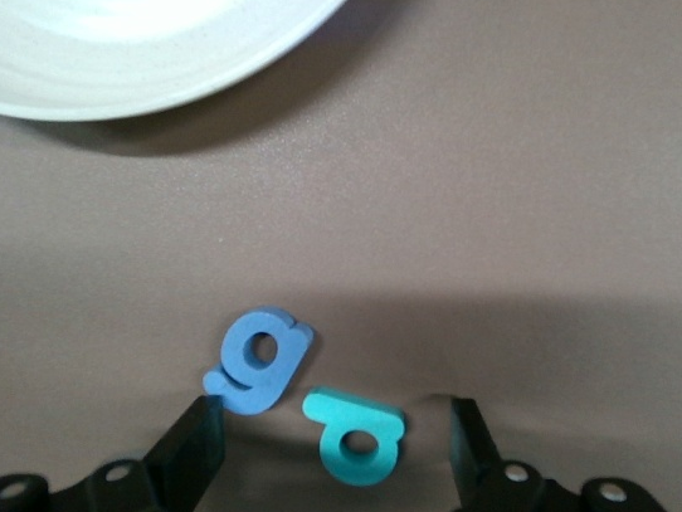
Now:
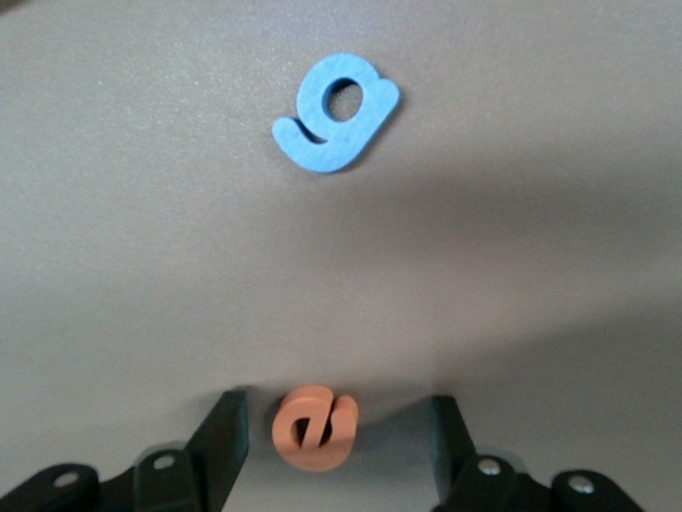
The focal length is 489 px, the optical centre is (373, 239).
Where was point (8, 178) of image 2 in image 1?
[101, 285]
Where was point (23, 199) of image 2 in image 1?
[106, 308]
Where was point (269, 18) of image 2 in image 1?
[387, 242]
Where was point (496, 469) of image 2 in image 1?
on the gripper
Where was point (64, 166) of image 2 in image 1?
[157, 294]
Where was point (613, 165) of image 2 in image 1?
[629, 463]
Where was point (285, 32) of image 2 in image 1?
[395, 258]
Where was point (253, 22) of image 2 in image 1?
[372, 240]
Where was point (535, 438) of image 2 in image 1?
out of view
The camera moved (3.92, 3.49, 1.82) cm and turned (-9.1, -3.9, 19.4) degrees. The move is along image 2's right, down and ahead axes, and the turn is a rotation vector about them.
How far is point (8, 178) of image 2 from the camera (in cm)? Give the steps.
In image 1: (101, 285)
Lens distortion: small
With the camera's turn undone = (101, 285) rotated by (9.1, 3.9, -19.4) degrees = (163, 286)
Parallax in x = 163 - 8 = 155 px
Pixels from centre = 163 - 373 = -210 px
Depth = (focal length · move right - pixels from centre · move ahead) / parallax = (489 · 3.92 - (-210) · 1.82) / 155 = (1916.88 - (-382.2)) / 155 = 2299.08 / 155 = 14.8 cm
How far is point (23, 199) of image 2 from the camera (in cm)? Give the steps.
In image 1: (106, 308)
Lens distortion: small
With the camera's turn undone = (106, 308) rotated by (9.1, 3.9, -19.4) degrees = (176, 305)
Parallax in x = 176 - 23 = 153 px
Pixels from centre = 176 - 373 = -197 px
Depth = (focal length · move right - pixels from centre · move ahead) / parallax = (489 · 3.92 - (-197) · 1.82) / 153 = (1916.88 - (-358.54)) / 153 = 2275.42 / 153 = 14.9 cm
